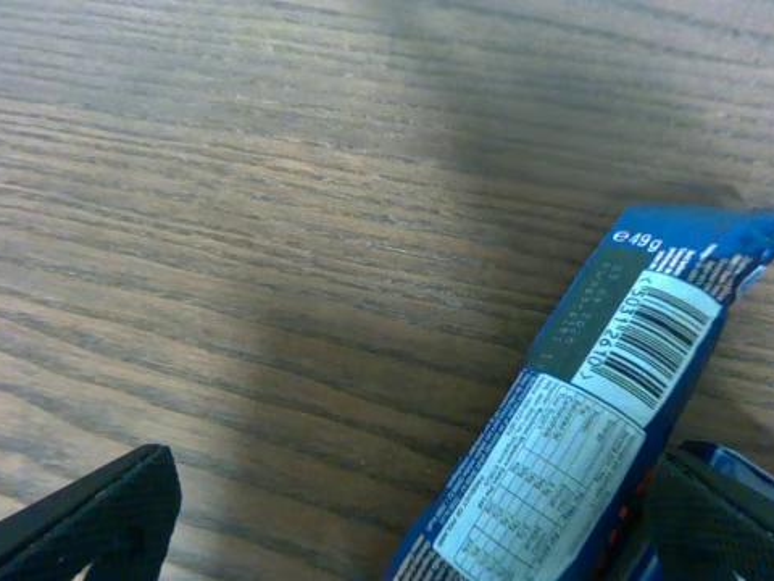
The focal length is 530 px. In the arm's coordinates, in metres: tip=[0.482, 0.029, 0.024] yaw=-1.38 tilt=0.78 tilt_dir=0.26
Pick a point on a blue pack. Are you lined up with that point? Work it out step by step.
Blue pack: pixel (521, 523)
Going straight down, the gripper lands at: (413, 475)
Offset right in the picture ≈ 0.022 m
Offset up in the picture ≈ -0.008 m
Picture right, in the arm's axes = (cos(yaw), sin(yaw)) = (cos(-1.38), sin(-1.38)) = (0.190, -0.982)
Picture up, in the arm's axes = (-sin(yaw), cos(yaw)) = (0.982, 0.190)
Move = offset right * picture right + offset up * picture up = 0.022 * (0.190, -0.982) + (-0.008) * (0.982, 0.190) = (-0.004, -0.023) m
New position = tip + move = (0.482, 0.029) + (-0.004, -0.023) = (0.478, 0.006) m
Distance to move = sqrt((-0.004)^2 + (-0.023)^2) = 0.023 m
Lined up (within 0.02 m)? 0.023 >= 0.02, so no
